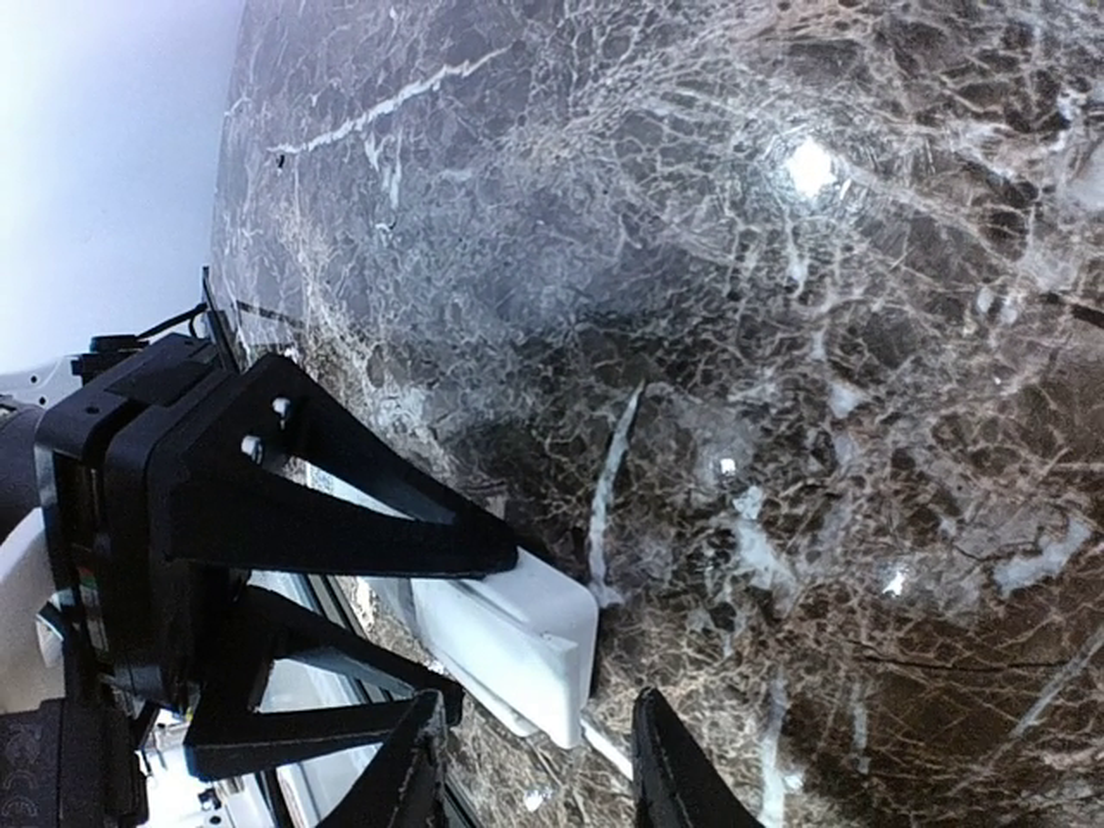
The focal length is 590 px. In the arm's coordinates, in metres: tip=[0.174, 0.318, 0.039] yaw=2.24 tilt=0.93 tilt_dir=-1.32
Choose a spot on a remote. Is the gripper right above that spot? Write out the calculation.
Remote: pixel (520, 637)
Spot straight below the gripper: (659, 655)
Offset right in the image ≈ -0.022 m
Offset up in the image ≈ 0.002 m
Image right, in the arm's axes = (cos(yaw), sin(yaw)) = (cos(2.24), sin(2.24)) = (-0.620, 0.784)
Image up, in the arm's axes = (-sin(yaw), cos(yaw)) = (-0.784, -0.620)
Move = offset right * image right + offset up * image up = -0.022 * (-0.620, 0.784) + 0.002 * (-0.784, -0.620) = (0.012, -0.018) m
Goal = tip + move = (0.174, 0.318) + (0.012, -0.018) = (0.186, 0.300) m
Distance to move = sqrt(0.012^2 + (-0.018)^2) = 0.022 m
Lined up (within 0.02 m)? 0.022 >= 0.02, so no
